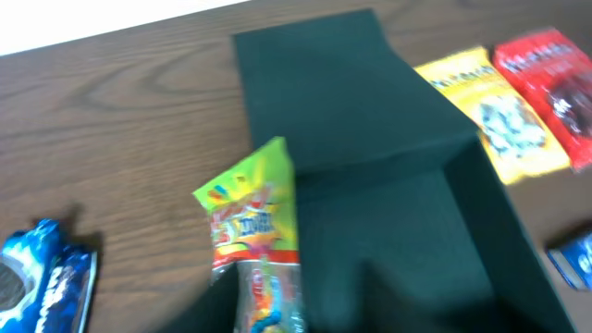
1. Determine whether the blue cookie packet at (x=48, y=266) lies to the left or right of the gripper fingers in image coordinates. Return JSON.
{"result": "left"}
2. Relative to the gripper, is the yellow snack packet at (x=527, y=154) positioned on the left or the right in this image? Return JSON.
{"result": "right"}
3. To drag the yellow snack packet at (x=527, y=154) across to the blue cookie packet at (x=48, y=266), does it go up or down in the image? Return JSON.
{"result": "down"}
